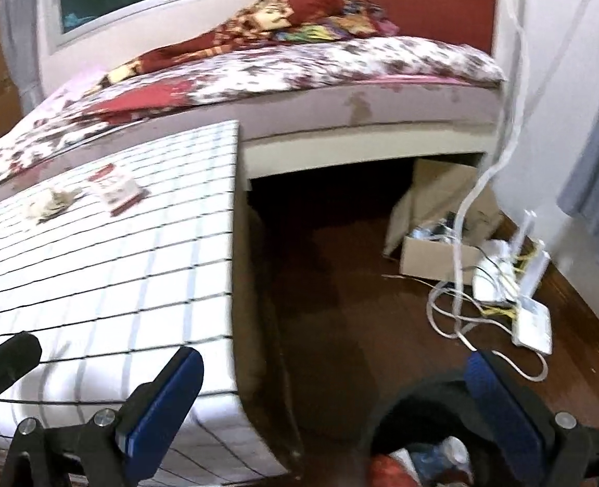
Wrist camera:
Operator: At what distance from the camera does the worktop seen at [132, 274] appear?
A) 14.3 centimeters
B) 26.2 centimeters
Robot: B
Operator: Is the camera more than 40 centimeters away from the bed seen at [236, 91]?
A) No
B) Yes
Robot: B
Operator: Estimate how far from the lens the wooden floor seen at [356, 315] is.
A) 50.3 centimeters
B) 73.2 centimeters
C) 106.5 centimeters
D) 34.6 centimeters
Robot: B
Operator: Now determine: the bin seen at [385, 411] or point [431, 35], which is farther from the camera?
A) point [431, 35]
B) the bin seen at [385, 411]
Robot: A
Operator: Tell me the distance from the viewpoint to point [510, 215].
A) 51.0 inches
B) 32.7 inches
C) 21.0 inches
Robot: B
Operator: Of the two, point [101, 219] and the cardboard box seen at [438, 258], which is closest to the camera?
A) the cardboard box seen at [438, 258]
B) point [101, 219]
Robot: B
